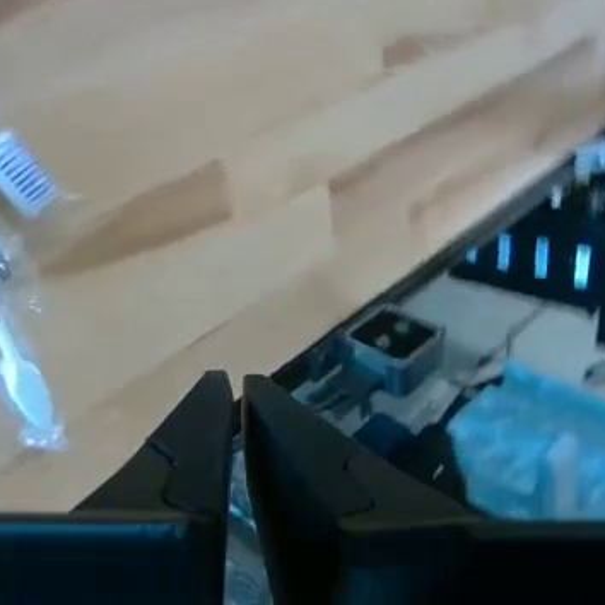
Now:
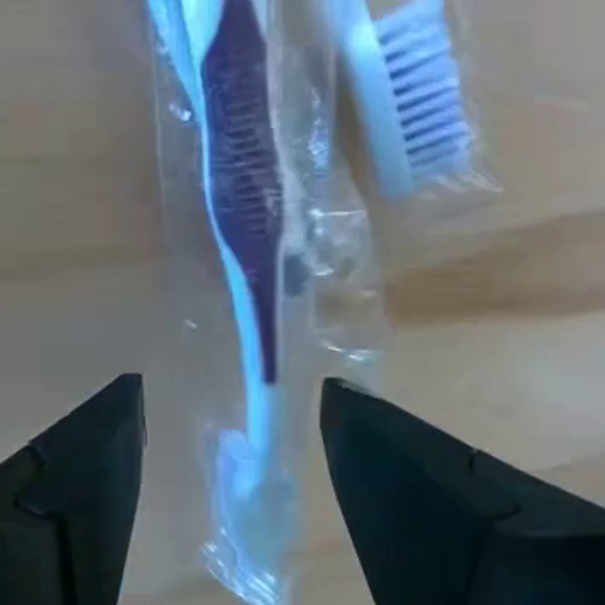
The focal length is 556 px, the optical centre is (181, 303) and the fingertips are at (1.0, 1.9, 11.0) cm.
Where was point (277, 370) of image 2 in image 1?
out of view
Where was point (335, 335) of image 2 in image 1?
[23, 296]
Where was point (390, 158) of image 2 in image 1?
[19, 201]
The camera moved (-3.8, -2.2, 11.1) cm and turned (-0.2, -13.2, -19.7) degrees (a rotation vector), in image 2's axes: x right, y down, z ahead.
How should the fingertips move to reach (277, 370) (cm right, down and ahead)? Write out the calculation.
In image 1: out of view, so can't triangulate
Depth: about 11.7 cm
Right of the camera = (x - centre x) * depth / focal length = (277 - 181) * 11.7 / 556 = 2.0 cm
Down from the camera = (y - centre y) * depth / focal length = (370 - 303) * 11.7 / 556 = 1.4 cm
Offset = (right, down, depth) - fingertips = (2.0, 1.4, 11.7) - (1.0, 1.9, 11.0) = (1.0, -0.5, 0.7) cm
Between the fingers? maybe
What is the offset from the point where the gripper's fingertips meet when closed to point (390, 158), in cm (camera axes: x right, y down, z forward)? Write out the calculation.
In image 1: (19, 201)
Lens distortion: small
Without the rotation = (19, 201) rotated by (0.2, 13.2, 19.7) degrees = (191, 177)
Disparity in x = 191 - 390 = -199 px
Pixels from centre = 191 - 181 = 10 px
Depth = (focal length * move right - pixels from centre * move ahead) / disparity = (556 * (-3.8) - 10 * 11.1) / (-199) = (-2112.8 - 111) / (-199) = -2223.8 / (-199) = 11.2 cm
Right of the camera = (x - centre x) * depth / focal length = (390 - 181) * 11.2 / 556 = 4.2 cm
Down from the camera = (y - centre y) * depth / focal length = (158 - 303) * 11.2 / 556 = -2.9 cm
Offset = (right, down, depth) - fingertips = (4.2, -2.9, 11.2) - (1.0, 1.9, 11.0) = (3.2, -4.8, 0.2) cm
Between the fingers? no
